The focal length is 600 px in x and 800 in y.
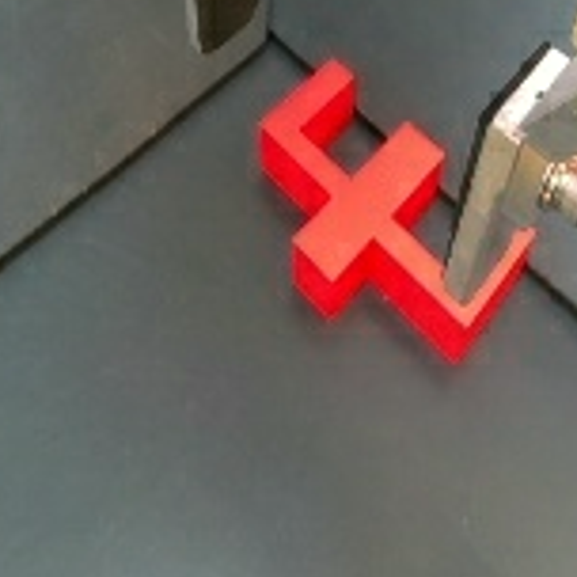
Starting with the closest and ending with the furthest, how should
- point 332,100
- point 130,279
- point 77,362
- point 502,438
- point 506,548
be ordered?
point 506,548
point 502,438
point 77,362
point 130,279
point 332,100

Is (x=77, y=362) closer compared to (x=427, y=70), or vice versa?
(x=77, y=362)

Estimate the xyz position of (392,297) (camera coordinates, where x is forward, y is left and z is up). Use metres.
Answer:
(0.341, -0.060, -0.004)

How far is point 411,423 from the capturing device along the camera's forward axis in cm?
31.3

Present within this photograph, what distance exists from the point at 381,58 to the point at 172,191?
0.152 m

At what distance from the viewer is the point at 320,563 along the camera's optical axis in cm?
28.3

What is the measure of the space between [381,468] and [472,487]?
45 millimetres

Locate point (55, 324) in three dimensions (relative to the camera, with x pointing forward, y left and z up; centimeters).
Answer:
(34.0, 13.2, -1.5)

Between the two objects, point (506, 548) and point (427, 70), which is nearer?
point (506, 548)

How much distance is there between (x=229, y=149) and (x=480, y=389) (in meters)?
0.195

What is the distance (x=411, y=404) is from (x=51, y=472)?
187mm

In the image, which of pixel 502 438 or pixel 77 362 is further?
pixel 77 362

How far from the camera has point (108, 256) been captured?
36.0cm

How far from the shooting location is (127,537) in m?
0.289

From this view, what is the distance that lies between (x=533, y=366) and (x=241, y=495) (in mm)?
167

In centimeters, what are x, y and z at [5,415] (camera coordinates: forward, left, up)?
(31.6, 14.9, -5.0)

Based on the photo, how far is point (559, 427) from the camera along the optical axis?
1.023 ft

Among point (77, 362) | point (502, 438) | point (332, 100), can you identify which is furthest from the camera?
point (332, 100)

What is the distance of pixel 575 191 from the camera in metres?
0.118

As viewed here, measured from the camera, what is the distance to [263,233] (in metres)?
0.366

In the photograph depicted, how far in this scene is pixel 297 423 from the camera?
31.4 centimetres

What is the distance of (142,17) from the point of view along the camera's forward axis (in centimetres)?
37.9

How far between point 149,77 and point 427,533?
26.7 cm
